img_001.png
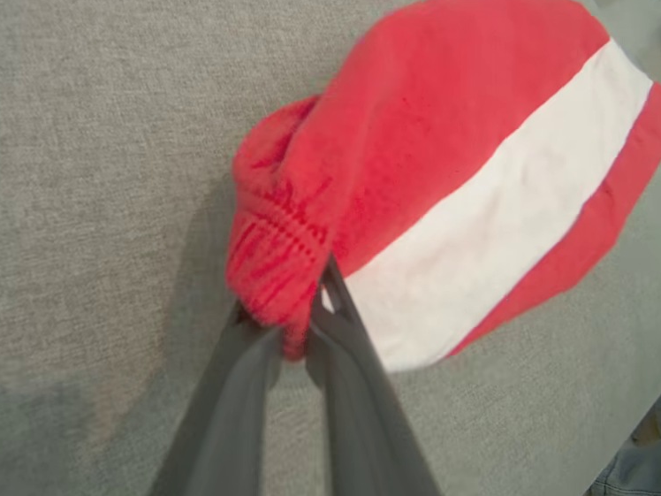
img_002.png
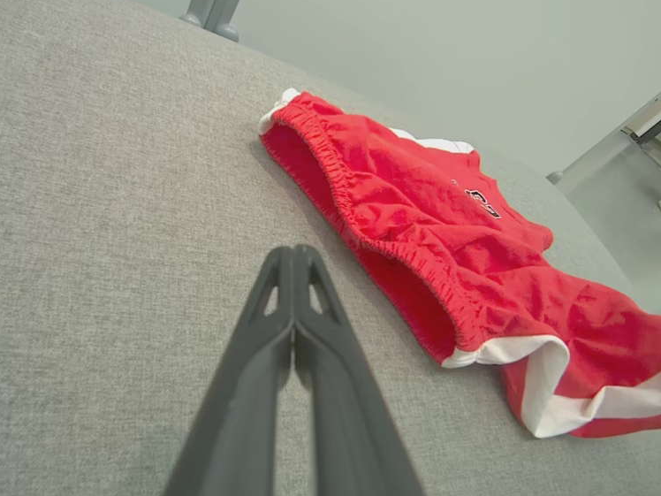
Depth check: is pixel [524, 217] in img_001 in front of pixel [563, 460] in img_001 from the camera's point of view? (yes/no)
yes
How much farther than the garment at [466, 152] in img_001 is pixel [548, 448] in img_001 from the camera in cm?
5
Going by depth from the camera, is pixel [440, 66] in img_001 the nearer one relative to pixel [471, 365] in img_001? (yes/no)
yes
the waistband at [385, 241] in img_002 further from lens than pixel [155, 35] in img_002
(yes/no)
no
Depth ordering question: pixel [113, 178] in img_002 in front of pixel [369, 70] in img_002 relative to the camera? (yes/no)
yes
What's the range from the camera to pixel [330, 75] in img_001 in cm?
20
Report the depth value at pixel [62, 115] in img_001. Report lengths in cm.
13
